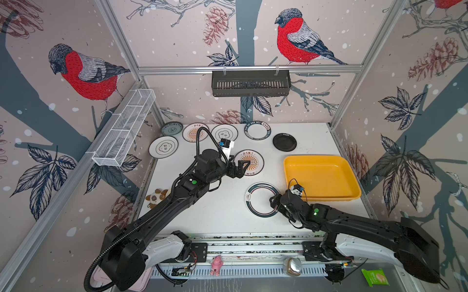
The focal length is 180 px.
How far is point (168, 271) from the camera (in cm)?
70.9
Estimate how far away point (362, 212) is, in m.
0.868
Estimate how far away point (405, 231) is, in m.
0.472
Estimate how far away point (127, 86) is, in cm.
92.0
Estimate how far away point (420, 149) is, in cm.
64.7
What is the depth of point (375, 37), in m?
0.834
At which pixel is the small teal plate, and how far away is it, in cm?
(171, 128), 121.4 cm
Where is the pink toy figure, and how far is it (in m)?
(217, 262), 0.695 m
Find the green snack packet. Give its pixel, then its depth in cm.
(375, 277), 67.7 cm
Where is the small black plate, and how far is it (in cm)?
(284, 142), 112.4 cm
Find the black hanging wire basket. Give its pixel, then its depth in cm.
(239, 83), 107.3 cm
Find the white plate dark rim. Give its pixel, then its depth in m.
(163, 146), 1.112 m
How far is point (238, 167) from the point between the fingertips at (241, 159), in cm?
9.9
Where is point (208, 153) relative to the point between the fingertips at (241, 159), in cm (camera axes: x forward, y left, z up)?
-16.9, 11.4, 3.8
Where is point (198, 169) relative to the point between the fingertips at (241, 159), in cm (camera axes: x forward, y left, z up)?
-17.4, 14.7, -1.5
